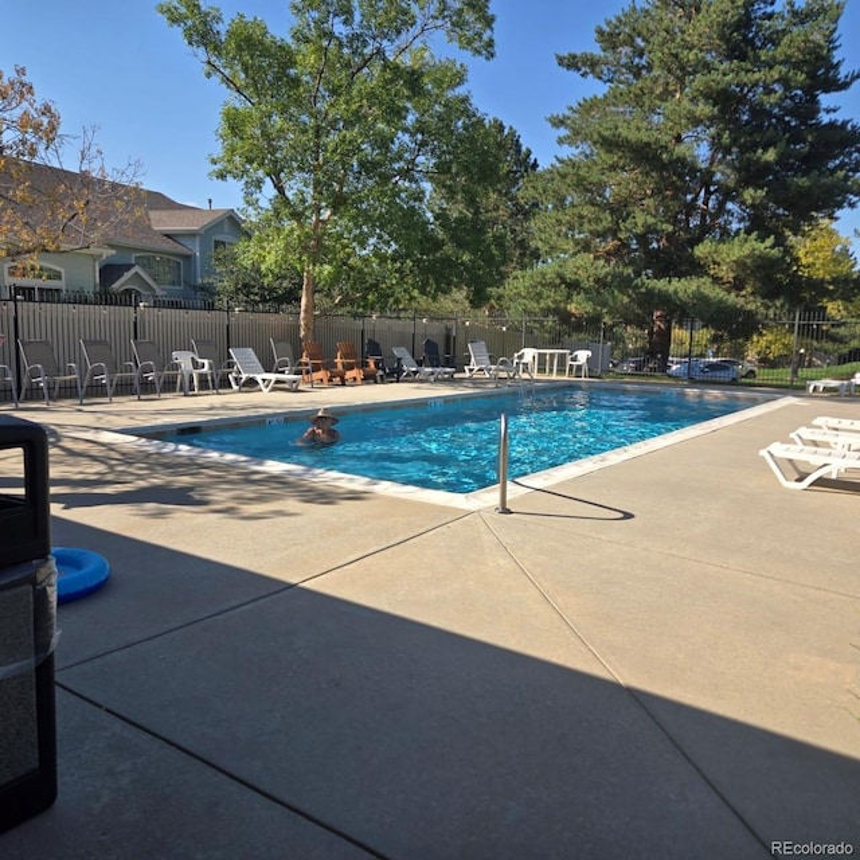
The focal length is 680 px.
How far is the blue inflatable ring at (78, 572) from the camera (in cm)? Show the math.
Edge pixels: (56, 575), (110, 575)
True size: about 27.0 cm
Apparent size = 110 - 56 = 54 px
Depth = focal length * true size / apparent size = 680 * 27.0 / 54 = 340.0 cm
